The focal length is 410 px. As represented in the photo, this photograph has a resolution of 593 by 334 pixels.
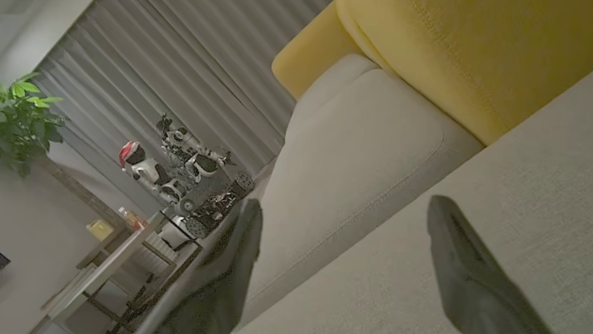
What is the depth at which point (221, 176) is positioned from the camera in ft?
11.803

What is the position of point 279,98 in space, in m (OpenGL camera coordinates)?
(-0.150, 0.629, -3.855)

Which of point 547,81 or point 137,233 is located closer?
point 547,81

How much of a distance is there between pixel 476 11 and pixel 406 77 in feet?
2.072

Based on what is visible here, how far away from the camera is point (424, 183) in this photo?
62.7 centimetres

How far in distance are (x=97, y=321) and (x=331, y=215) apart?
2.515m

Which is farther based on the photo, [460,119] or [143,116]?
[143,116]

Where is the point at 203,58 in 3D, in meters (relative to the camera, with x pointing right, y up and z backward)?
(-0.820, 0.967, -3.807)

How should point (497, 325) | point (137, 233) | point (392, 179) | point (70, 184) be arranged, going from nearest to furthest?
point (497, 325) < point (392, 179) < point (137, 233) < point (70, 184)

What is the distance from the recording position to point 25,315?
2.679m

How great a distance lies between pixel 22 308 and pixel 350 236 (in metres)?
2.825

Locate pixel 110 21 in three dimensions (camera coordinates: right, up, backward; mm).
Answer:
(-1614, 1272, -3783)

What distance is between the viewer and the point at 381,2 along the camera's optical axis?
0.617m

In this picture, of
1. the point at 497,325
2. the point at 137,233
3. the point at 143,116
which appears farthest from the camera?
the point at 143,116

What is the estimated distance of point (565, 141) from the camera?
13.10 inches

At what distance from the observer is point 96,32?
3.829m

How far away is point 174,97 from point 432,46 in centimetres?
366.1

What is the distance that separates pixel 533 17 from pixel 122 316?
3064mm

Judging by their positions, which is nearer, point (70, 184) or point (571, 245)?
point (571, 245)

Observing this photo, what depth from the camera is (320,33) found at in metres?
2.777

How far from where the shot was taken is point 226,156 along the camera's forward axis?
363.5 cm

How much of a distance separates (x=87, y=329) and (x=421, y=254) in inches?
108.95

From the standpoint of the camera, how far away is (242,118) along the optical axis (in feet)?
12.919
